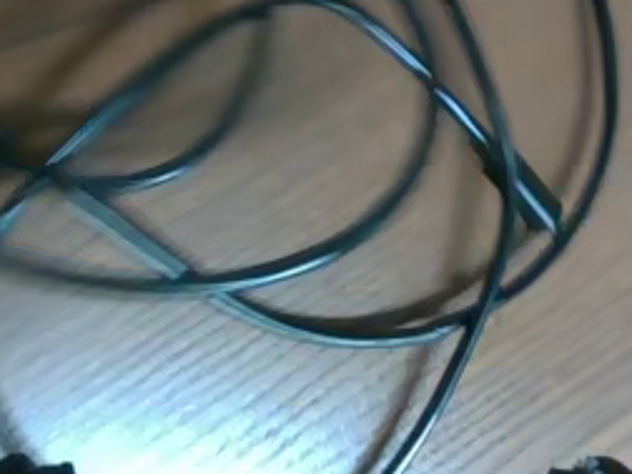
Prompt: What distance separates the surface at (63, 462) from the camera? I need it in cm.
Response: 19.7

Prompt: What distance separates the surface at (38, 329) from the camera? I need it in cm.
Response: 19.3

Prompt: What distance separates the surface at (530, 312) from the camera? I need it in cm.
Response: 23.7

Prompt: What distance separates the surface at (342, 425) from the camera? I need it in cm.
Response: 22.0

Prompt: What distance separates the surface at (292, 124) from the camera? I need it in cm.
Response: 20.9

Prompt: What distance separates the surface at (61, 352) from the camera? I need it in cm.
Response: 19.5

